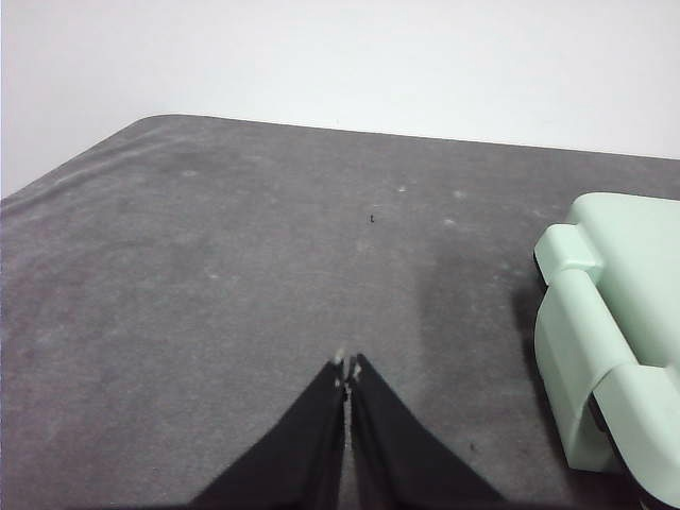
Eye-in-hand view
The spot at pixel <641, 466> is 0.066 m above the table.
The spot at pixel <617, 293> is 0.076 m above the table.
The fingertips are 0.125 m off the table.
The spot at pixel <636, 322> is 0.077 m above the table.
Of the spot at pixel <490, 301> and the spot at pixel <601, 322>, the spot at pixel <601, 322> is higher.
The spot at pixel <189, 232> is 0.000 m above the table.
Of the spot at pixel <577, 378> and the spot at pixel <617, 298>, the spot at pixel <577, 378> is lower.
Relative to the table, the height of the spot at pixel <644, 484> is 0.063 m.
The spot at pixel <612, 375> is 0.073 m above the table.
